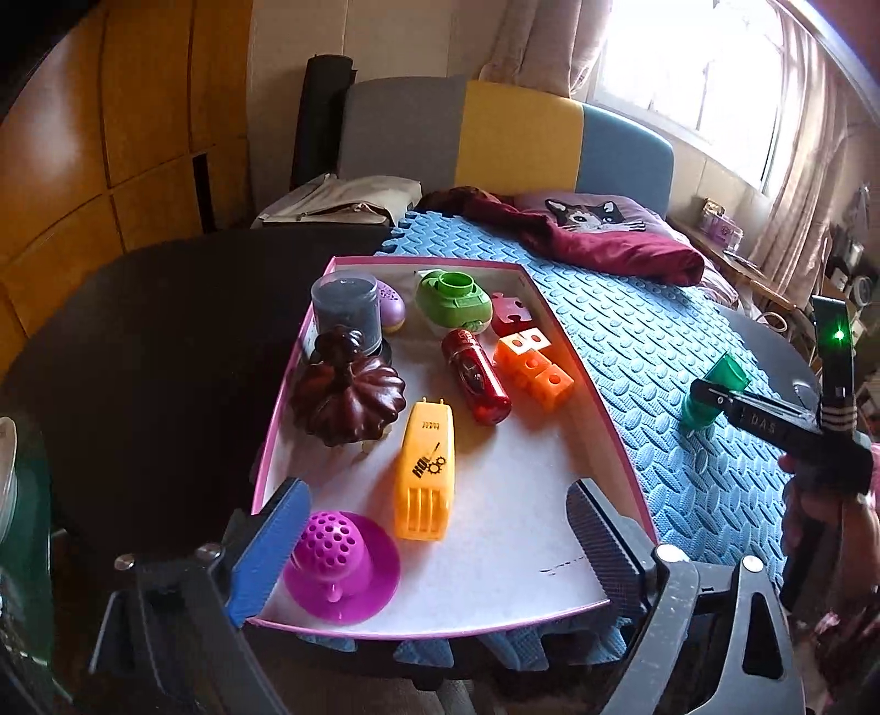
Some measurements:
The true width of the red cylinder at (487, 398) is 2.4 centimeters.
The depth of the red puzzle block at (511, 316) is 27.5 centimeters.
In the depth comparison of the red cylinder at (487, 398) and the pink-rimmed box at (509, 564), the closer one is the pink-rimmed box.
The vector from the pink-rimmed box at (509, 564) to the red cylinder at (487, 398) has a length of 9.5 centimeters.
